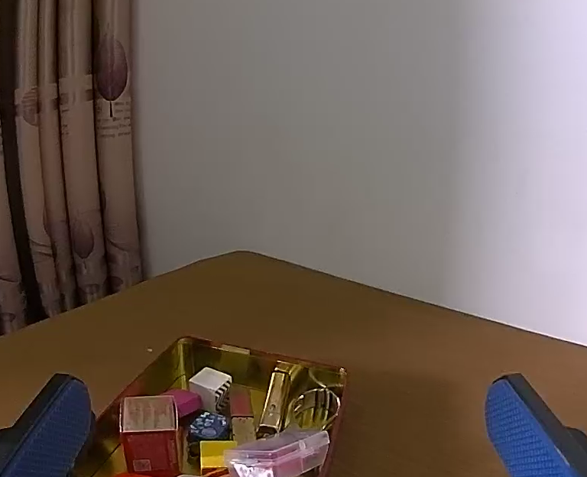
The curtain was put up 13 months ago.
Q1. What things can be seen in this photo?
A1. There is a tray of small objects on a brown surface, a curtain, a pale wall and two blue gripper fingers.

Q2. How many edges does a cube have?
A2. Twelve edges

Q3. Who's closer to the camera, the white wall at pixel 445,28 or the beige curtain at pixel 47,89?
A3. white wall

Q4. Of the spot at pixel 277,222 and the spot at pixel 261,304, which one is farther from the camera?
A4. spot at pixel 277,222

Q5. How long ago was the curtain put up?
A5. 13 months ago

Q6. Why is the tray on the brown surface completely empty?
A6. The tray isn't empty; it holds a number of small objects.

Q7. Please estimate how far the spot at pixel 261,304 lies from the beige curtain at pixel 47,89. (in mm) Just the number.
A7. 602

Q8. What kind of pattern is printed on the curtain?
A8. It has large leaf shapes along with some lines of writing.

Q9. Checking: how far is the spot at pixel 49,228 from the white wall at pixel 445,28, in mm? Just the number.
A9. 812

